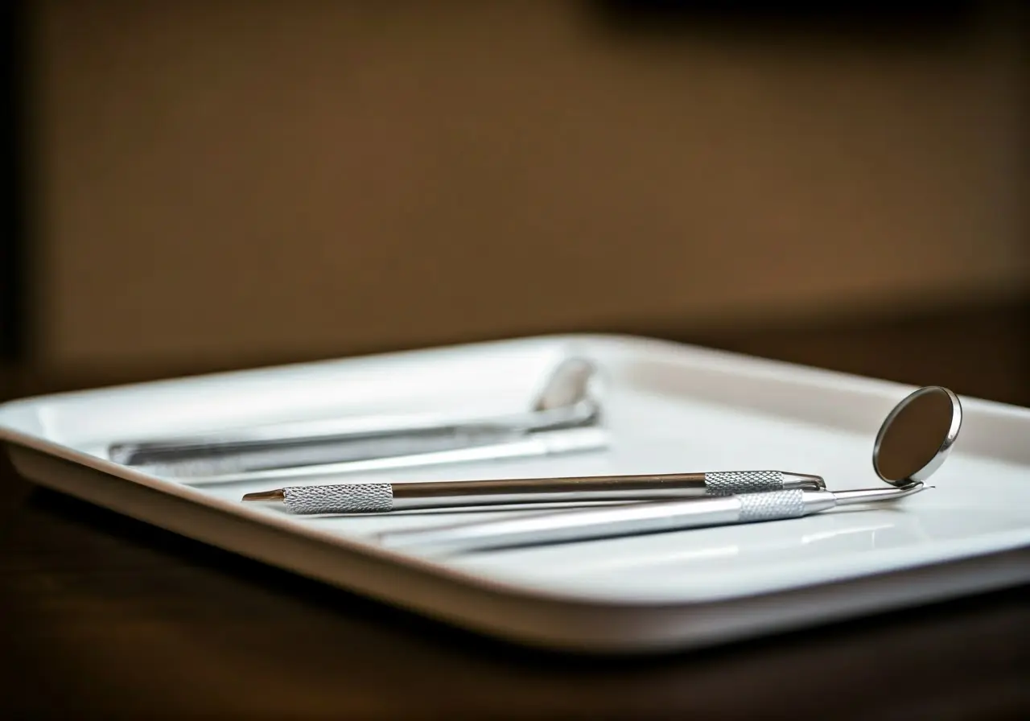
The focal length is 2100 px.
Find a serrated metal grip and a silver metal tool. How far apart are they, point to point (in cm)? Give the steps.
Serrated metal grip: pixel (340, 499), depth ≈ 51.1 cm
Silver metal tool: pixel (523, 492), depth ≈ 51.0 cm
Offset in the image plane ≈ 4.5 cm
Depth offset = 51.1 − 51.0 = 0.1 cm
Straight-line distance = √(offset in the image plane² + depth offset²) = √(4.5² + 0.1²) = 4.5 cm
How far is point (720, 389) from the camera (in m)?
0.706
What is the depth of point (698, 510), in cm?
48.6
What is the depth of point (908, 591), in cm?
45.6
